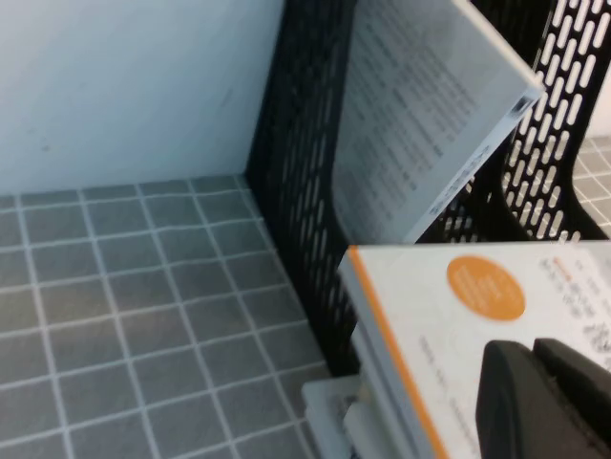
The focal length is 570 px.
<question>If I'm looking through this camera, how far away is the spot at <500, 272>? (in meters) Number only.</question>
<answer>0.395</answer>
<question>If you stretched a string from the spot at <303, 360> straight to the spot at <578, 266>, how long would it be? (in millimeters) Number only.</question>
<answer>221</answer>
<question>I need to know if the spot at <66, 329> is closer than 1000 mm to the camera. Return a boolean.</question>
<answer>True</answer>
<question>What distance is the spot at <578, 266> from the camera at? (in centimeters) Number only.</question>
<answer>42.4</answer>
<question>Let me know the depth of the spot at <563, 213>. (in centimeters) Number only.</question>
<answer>53.6</answer>
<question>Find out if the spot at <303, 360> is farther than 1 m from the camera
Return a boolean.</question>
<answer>False</answer>
